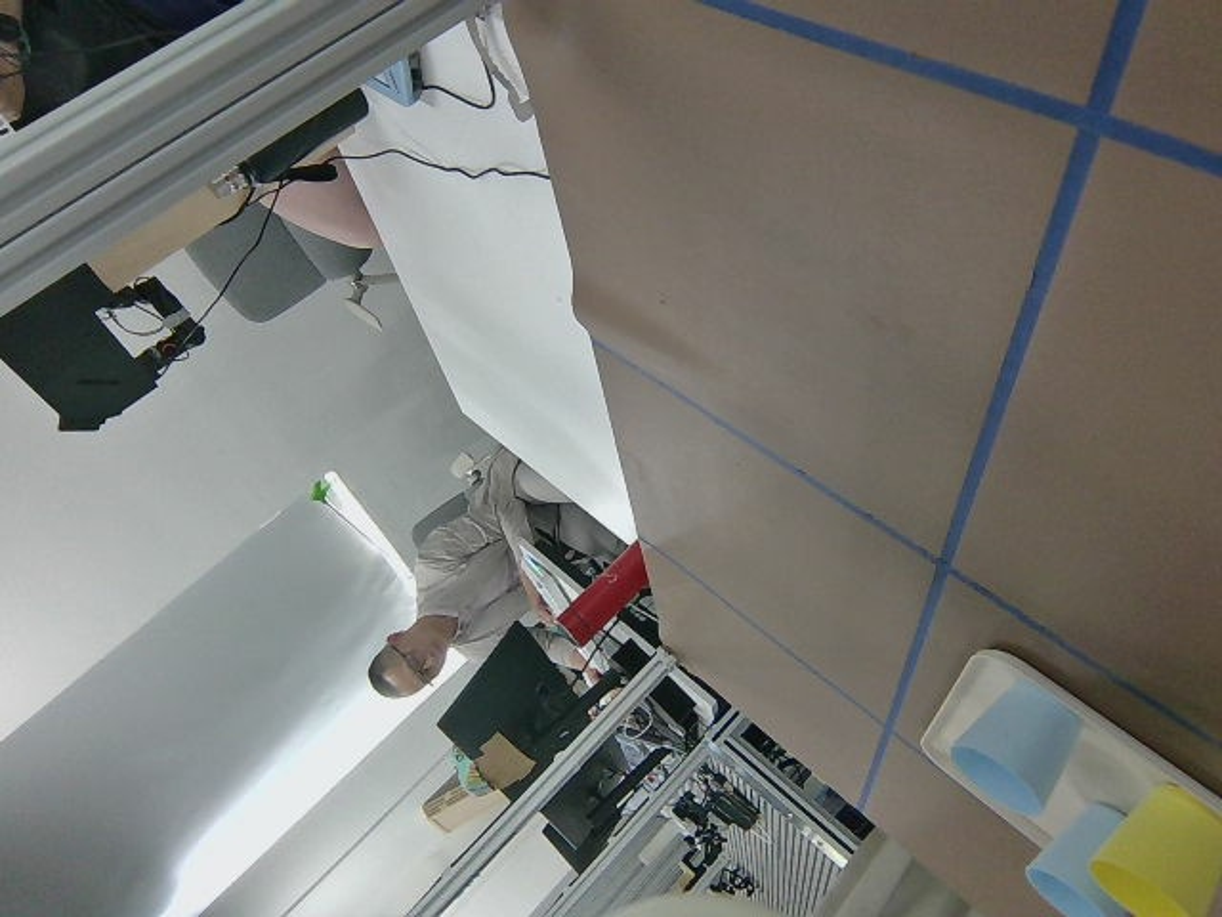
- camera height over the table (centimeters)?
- 35.1 centimetres.
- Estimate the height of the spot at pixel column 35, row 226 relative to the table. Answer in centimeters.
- 33.3 centimetres.
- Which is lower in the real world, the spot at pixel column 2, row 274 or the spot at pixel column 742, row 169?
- The spot at pixel column 742, row 169.
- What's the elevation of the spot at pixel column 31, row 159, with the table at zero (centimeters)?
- 31.5 centimetres.
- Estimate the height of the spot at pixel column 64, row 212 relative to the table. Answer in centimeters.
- 31.8 centimetres.
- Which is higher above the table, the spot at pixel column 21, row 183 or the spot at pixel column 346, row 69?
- The spot at pixel column 21, row 183.
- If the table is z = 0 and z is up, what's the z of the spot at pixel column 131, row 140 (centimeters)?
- 27.0 centimetres.
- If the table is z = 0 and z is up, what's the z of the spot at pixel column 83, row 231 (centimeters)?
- 31.7 centimetres.
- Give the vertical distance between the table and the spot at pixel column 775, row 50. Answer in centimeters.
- 0.0 centimetres.
